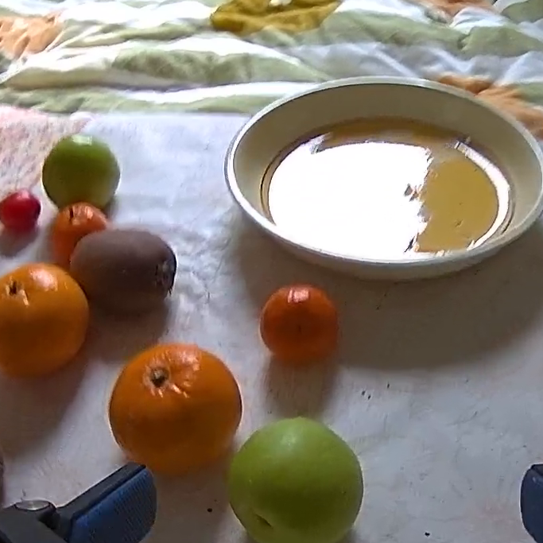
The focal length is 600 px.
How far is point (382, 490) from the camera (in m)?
0.25
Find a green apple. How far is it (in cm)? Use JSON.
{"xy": [296, 485], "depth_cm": 20.7}
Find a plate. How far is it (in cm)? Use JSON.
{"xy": [524, 215], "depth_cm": 32.4}
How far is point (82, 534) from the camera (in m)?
0.10
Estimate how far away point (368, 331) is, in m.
0.31
